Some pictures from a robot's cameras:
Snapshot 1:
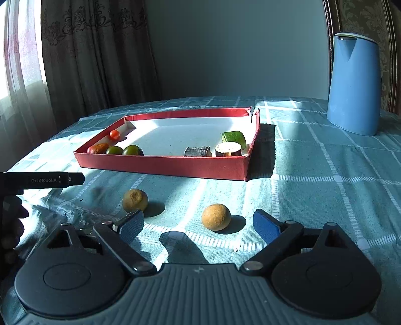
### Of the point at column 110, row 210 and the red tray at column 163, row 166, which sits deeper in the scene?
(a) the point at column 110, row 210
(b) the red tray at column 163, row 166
(b)

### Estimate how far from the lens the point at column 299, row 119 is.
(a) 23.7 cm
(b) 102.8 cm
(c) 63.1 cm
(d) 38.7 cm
(d)

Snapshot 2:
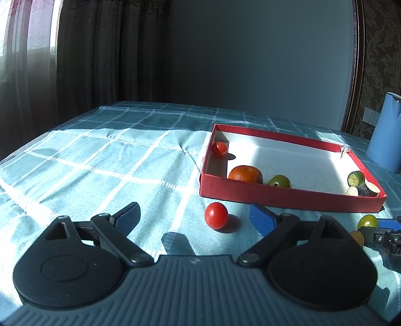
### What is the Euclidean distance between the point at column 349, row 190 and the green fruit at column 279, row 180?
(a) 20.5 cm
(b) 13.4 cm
(b)

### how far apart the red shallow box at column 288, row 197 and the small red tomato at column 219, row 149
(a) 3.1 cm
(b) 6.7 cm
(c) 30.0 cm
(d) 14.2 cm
(d)

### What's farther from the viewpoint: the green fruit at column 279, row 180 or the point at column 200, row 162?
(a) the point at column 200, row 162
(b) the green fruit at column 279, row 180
(a)

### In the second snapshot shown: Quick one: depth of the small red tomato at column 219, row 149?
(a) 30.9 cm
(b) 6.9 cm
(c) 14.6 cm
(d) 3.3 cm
(a)

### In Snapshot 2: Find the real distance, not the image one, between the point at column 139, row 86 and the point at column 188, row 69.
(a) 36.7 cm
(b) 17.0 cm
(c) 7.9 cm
(a)

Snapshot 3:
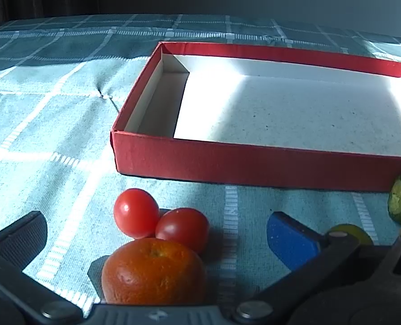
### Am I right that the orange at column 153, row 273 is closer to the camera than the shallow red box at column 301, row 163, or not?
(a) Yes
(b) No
(a)

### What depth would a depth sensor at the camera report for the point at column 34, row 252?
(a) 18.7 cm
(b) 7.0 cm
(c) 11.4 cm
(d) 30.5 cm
(c)

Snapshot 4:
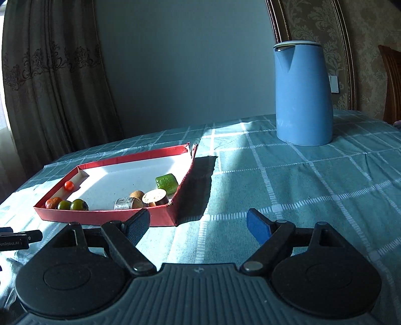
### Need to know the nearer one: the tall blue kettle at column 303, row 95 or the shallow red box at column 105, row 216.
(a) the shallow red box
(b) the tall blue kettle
(a)

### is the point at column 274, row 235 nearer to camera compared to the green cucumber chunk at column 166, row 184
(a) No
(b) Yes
(b)

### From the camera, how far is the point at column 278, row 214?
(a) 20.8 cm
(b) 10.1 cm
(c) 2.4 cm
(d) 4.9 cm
(a)

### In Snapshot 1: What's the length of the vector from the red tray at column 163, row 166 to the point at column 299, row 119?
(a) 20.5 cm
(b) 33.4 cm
(b)

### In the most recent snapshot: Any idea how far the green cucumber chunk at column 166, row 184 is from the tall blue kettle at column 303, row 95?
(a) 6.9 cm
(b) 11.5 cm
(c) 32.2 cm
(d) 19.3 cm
(c)

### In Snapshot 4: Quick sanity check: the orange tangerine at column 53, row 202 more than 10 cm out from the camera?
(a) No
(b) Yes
(b)

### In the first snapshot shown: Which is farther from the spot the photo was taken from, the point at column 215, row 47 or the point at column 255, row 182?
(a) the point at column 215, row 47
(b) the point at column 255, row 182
(a)

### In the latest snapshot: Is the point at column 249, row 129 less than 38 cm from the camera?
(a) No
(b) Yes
(a)

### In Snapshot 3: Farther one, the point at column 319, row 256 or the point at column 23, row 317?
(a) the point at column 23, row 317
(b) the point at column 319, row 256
(b)

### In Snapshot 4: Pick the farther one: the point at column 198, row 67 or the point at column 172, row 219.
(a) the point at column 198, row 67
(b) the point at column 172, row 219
(a)

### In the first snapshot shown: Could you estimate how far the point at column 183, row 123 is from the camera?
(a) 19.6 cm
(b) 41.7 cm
(b)

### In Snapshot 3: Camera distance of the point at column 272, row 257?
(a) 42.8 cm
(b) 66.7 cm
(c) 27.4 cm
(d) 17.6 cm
(d)

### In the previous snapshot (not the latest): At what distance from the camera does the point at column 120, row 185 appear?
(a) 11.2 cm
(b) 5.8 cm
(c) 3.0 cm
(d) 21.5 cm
(d)

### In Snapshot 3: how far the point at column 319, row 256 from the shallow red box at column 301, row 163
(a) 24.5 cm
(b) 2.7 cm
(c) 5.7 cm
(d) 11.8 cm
(d)

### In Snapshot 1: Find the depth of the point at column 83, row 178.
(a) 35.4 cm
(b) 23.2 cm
(b)

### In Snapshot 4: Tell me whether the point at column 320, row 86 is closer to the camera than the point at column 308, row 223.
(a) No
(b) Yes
(a)

